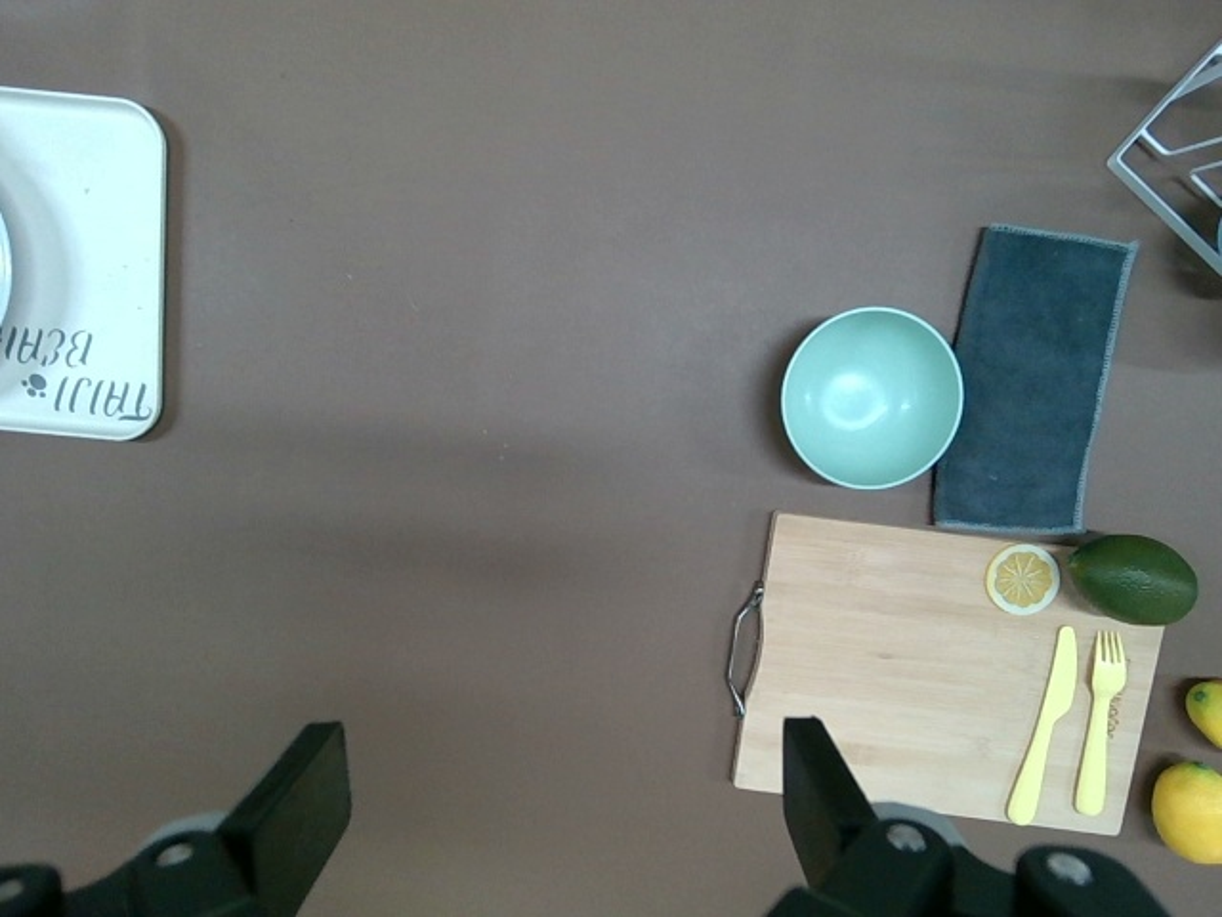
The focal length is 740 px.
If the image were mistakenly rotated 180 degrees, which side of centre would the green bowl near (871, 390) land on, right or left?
Left.
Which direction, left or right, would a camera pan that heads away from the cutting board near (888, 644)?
Left.
